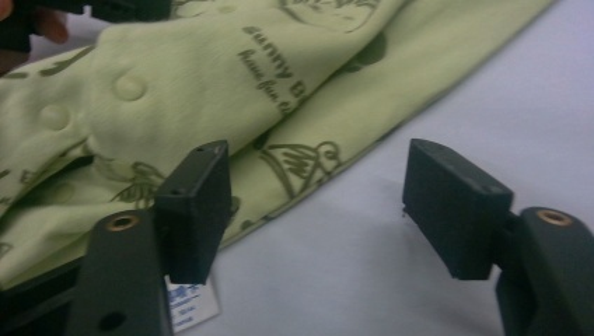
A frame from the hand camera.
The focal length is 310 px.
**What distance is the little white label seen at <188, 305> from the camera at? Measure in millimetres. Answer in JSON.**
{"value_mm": 100}

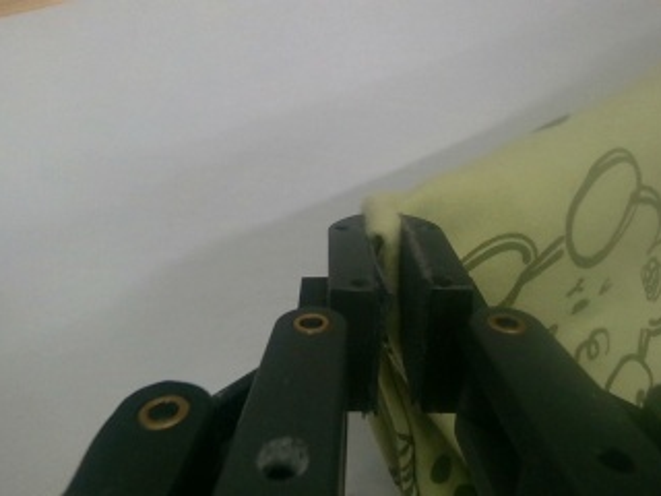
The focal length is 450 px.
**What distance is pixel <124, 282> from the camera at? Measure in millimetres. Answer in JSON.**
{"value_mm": 157}

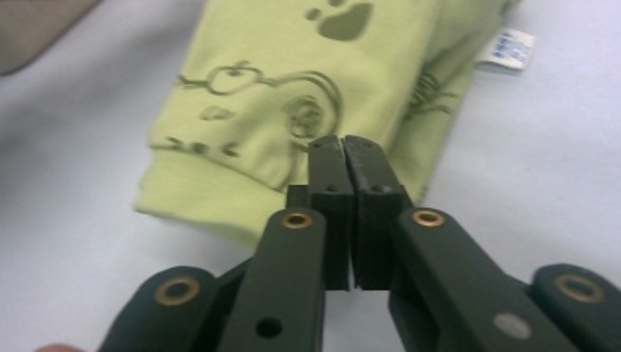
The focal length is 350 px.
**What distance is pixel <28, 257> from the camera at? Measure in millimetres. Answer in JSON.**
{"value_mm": 169}

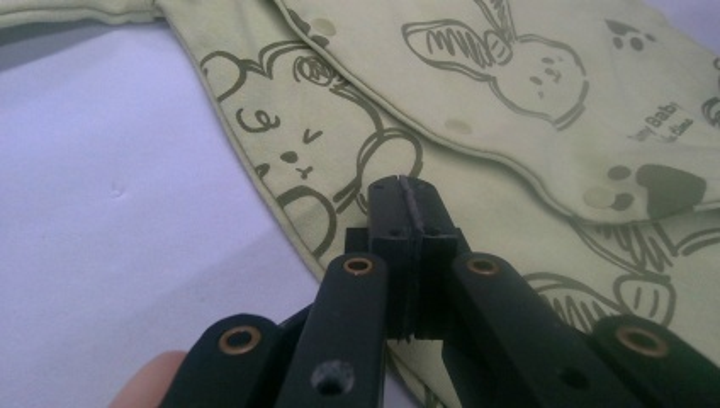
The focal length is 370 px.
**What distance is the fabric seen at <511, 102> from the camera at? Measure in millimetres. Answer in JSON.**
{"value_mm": 150}

